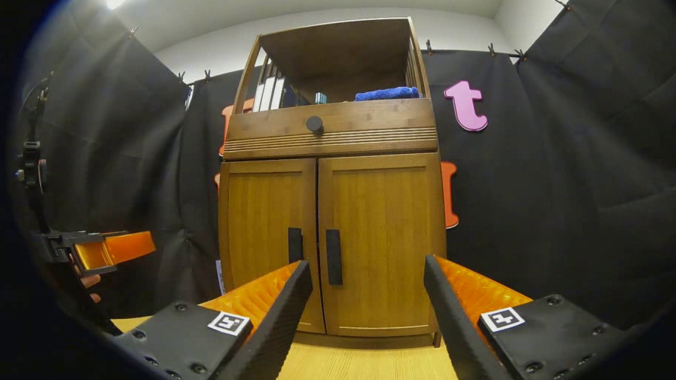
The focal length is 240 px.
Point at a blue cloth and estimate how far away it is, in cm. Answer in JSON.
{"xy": [403, 92], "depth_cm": 62.6}
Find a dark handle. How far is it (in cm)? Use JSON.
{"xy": [334, 247], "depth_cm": 47.3}
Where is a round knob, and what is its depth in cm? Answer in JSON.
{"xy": [314, 124], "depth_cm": 54.9}
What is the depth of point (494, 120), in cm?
103.0
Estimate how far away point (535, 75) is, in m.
1.04
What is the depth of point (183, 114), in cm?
115.9
